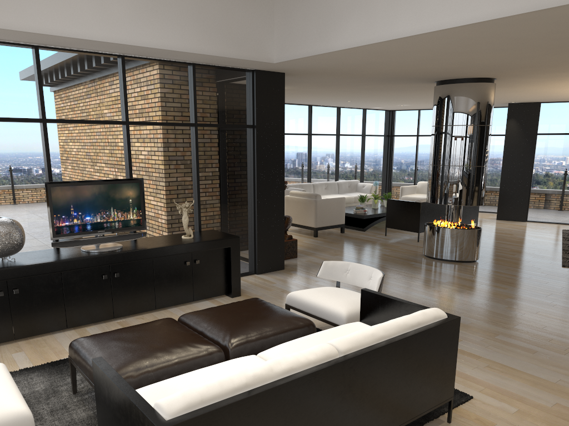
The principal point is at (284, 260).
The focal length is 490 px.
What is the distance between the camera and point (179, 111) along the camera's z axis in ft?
19.2

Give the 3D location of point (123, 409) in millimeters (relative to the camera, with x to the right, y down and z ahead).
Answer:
(-717, 666, 2186)

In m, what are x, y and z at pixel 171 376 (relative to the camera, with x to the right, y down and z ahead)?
(-0.72, 0.75, 3.16)

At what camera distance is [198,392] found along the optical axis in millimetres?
2058

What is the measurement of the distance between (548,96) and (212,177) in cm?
737

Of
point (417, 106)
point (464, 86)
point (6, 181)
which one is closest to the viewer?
point (6, 181)

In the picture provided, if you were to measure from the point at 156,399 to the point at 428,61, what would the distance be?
493cm

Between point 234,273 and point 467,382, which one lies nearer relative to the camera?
point 467,382

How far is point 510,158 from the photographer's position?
11.6 meters

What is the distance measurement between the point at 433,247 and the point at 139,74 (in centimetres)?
502

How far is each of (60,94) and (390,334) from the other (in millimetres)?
4251

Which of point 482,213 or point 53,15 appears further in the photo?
point 482,213

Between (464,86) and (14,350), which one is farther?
(464,86)

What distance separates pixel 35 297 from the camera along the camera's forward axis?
458 cm

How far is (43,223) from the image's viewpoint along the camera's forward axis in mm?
5155

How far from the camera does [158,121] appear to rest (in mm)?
5725

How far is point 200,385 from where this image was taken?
6.92 ft

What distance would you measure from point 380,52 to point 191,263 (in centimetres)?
304

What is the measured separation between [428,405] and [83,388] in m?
2.49

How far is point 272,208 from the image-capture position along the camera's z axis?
22.6 feet

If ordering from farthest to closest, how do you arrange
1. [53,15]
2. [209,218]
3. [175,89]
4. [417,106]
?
[417,106]
[209,218]
[175,89]
[53,15]

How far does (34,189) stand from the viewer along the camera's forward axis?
504cm

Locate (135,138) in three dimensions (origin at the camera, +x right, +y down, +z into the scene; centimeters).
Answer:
(-170, -139, 560)
